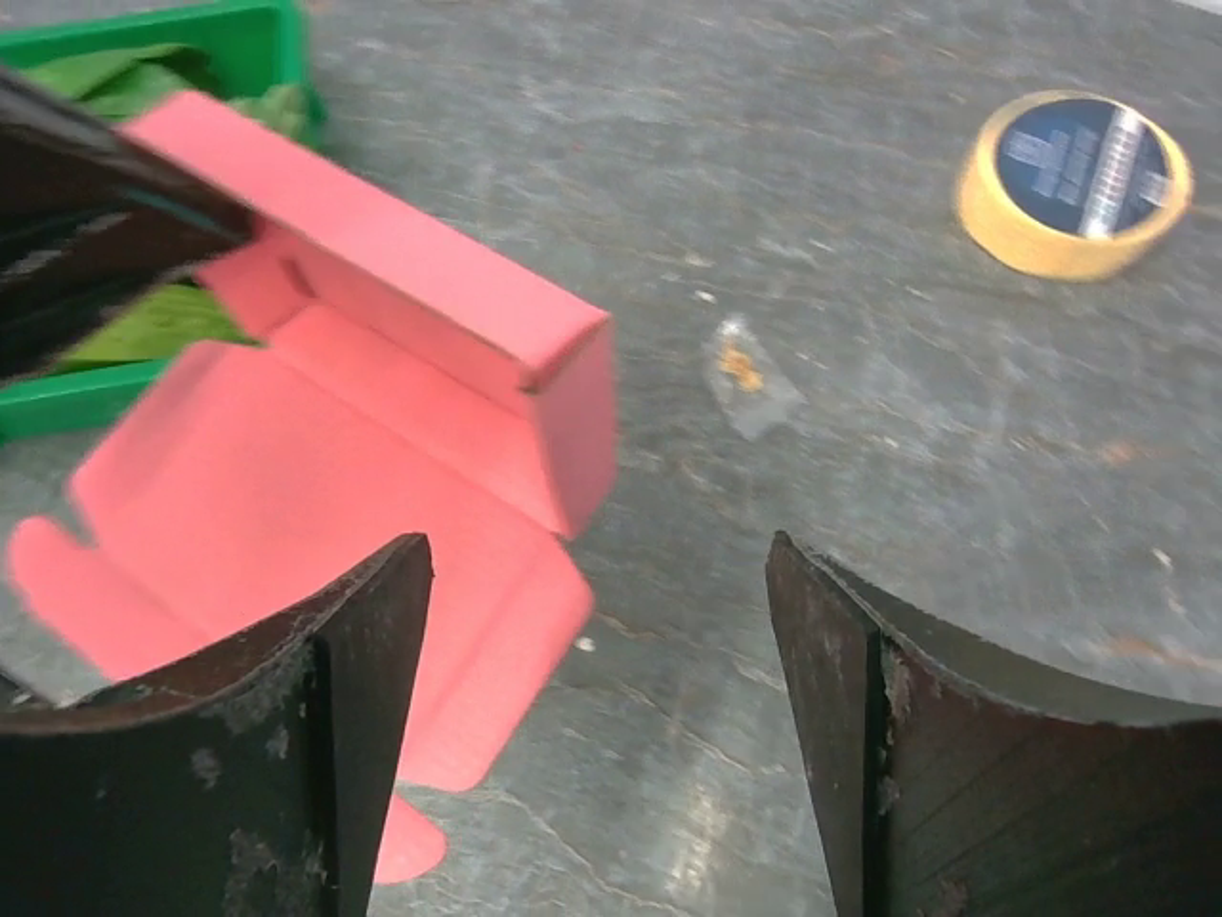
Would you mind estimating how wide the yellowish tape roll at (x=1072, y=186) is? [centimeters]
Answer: I'd say 10.7cm.
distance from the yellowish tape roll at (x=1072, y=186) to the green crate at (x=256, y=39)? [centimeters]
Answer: About 47.3cm, straight-line.
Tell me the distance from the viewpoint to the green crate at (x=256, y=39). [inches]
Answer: It's about 17.4in away.
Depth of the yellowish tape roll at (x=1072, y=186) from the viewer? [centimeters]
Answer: 39.6cm, roughly.
